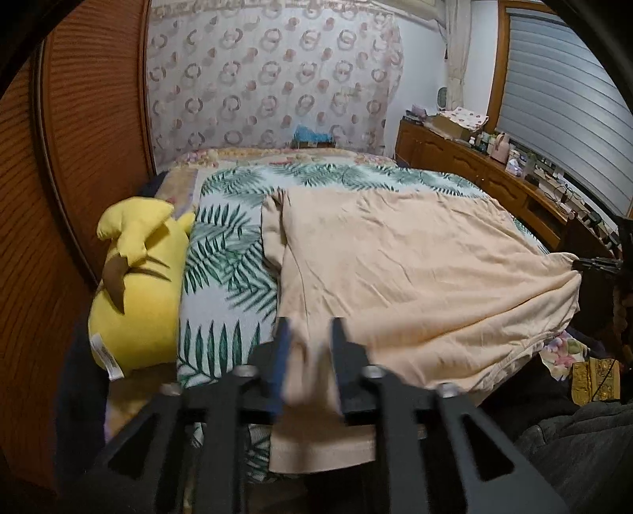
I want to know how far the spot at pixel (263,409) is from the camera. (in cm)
6.1 centimeters or so.

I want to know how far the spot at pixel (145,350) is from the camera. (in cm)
27.8 centimeters or so.

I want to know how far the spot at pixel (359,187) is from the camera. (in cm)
40.3 centimeters or so.

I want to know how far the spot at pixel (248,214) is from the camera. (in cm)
31.5 centimeters or so.

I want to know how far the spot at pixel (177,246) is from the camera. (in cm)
45.6 centimeters or so.

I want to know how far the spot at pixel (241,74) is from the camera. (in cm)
141.8 centimeters or so.

